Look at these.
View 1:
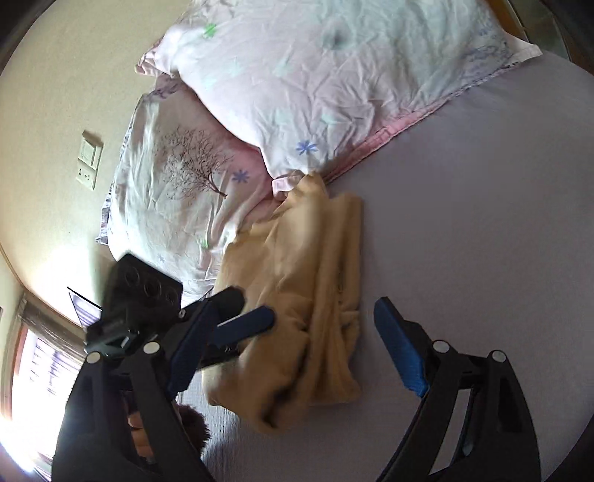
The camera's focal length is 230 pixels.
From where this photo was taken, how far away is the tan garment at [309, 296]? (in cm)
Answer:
That's 18.3 cm.
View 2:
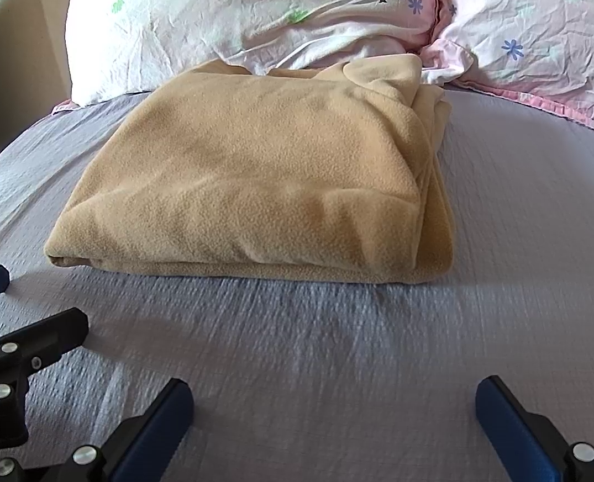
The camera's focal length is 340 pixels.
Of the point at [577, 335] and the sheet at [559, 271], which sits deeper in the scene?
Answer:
I think the sheet at [559, 271].
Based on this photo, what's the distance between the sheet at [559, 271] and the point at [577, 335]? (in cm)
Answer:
They're about 3.9 cm apart.
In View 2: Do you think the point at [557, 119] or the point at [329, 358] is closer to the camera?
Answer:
The point at [329, 358] is nearer.
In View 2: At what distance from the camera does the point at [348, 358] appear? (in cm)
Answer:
The depth is 11.3 cm.
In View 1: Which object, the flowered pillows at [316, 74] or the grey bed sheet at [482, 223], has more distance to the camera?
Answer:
Looks like the flowered pillows.
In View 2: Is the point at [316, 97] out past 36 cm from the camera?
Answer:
Nope.
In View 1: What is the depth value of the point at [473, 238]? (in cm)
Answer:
The point at [473, 238] sits about 13.0 cm away.
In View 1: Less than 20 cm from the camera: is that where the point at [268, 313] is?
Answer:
Yep.
